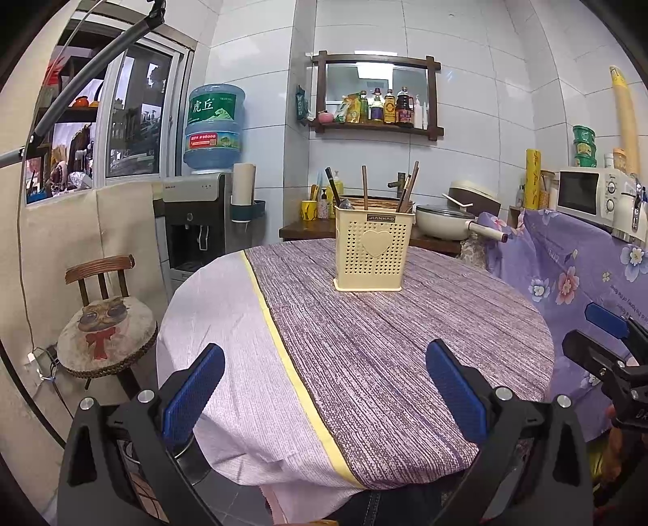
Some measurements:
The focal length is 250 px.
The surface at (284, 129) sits 38.6 inches from the camera.
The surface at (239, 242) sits 40.7 inches from the camera.
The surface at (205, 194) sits 33.2 inches from the camera.
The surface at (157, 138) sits 32.9 inches from the camera.
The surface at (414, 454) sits 6.1 inches from the camera.
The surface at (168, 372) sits 10.3 inches from the camera.
